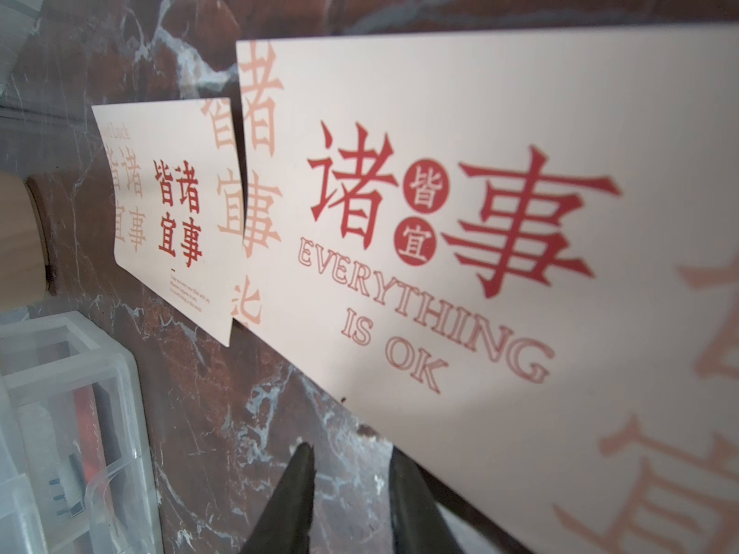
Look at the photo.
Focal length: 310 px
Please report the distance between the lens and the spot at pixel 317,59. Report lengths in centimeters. 8.6 cm
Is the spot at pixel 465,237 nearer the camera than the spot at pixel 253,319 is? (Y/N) Y
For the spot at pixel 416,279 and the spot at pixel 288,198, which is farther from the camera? The spot at pixel 288,198
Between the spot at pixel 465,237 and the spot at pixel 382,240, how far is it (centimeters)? 2.2 cm
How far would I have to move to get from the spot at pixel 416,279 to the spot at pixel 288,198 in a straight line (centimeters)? 5.1 cm
